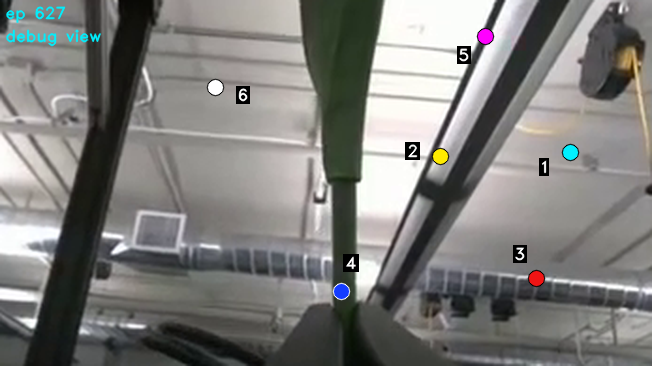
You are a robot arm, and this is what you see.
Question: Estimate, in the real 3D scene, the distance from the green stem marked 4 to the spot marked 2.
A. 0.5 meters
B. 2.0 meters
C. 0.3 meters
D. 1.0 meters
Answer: B. 2.0 meters

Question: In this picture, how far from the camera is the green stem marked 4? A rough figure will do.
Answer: 0.1 meters.

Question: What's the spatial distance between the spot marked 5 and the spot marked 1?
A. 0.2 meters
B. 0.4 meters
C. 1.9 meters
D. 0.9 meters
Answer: C. 1.9 meters

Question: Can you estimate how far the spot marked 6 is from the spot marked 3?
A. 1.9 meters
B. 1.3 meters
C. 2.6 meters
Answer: C. 2.6 meters

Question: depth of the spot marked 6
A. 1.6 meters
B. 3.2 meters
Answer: B. 3.2 meters

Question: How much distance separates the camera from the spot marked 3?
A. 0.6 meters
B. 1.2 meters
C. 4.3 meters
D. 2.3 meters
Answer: C. 4.3 meters

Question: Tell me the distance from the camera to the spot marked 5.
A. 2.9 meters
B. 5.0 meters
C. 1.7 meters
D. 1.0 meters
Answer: C. 1.7 meters

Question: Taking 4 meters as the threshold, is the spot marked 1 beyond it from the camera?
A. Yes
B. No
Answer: B. No

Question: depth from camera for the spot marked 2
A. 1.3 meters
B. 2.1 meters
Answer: B. 2.1 meters

